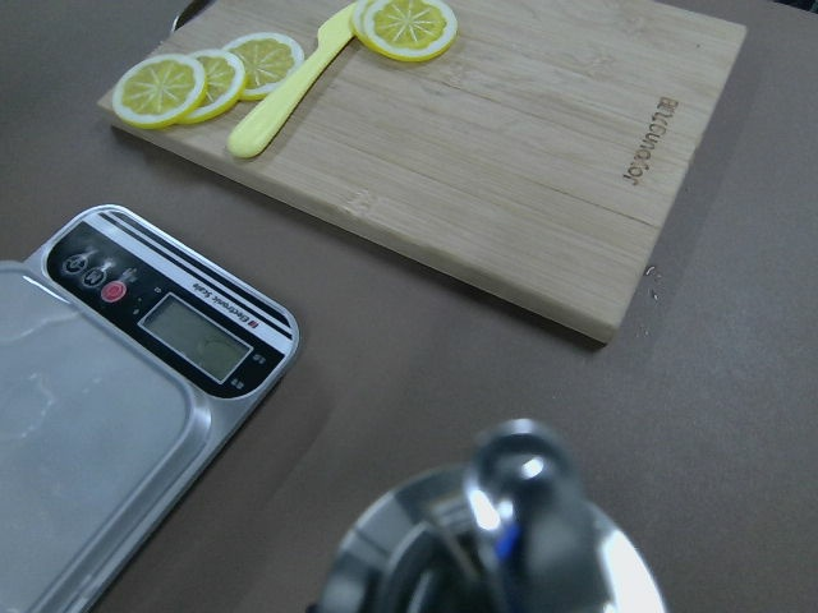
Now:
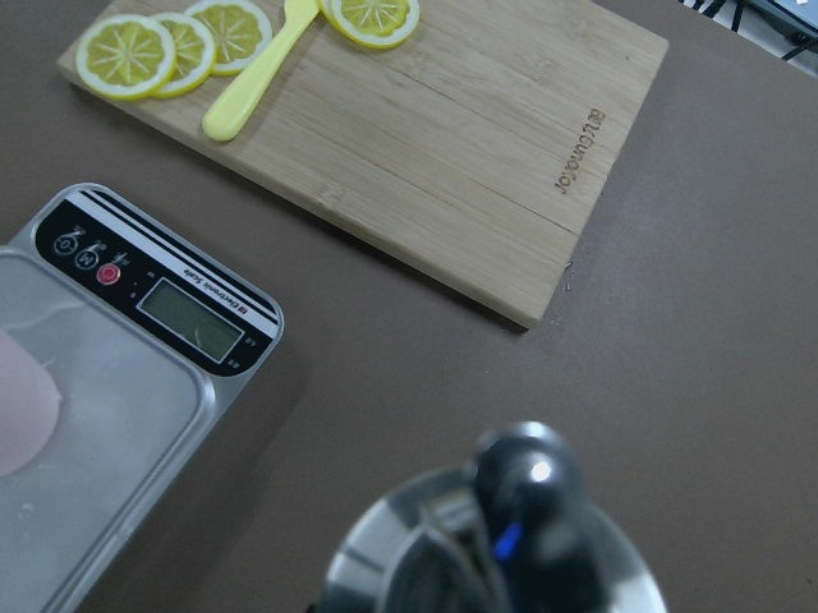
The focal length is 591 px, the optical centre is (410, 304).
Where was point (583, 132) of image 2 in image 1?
[653, 120]
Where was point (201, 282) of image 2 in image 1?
[210, 296]
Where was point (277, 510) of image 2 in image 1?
[285, 571]
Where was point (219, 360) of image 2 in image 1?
[221, 380]
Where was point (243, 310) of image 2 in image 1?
[253, 325]
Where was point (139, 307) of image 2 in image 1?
[141, 324]
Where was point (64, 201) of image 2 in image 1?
[81, 223]
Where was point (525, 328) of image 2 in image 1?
[602, 343]
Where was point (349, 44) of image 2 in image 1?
[383, 61]
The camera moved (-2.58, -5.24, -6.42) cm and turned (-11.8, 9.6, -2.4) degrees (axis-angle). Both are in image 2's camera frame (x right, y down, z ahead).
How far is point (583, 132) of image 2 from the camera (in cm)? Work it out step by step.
Same point in image 1: (653, 120)
Lens distortion: small
Corrected for the turn = (653, 120) rotated by (11.8, -9.6, 2.4) degrees = (569, -1)
Disparity in y = -1 - 132 = -133 px
Pixels from centre = -1 - 304 = -305 px
Depth = (focal length * move down - pixels from centre * move ahead) / disparity = (591 * (-5.24) - (-305) * (-6.42)) / (-133) = (-3096.84 - 1958.1) / (-133) = -5054.94 / (-133) = 38.0 cm
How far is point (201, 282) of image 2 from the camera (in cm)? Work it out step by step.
Same point in image 1: (210, 296)
Lens distortion: small
Corrected for the turn = (210, 296) rotated by (11.8, -9.6, 2.4) degrees = (87, 155)
Disparity in y = 155 - 282 = -127 px
Pixels from centre = 155 - 304 = -149 px
Depth = (focal length * move down - pixels from centre * move ahead) / disparity = (591 * (-5.24) - (-149) * (-6.42)) / (-127) = (-3096.84 - 956.58) / (-127) = -4053.42 / (-127) = 31.9 cm
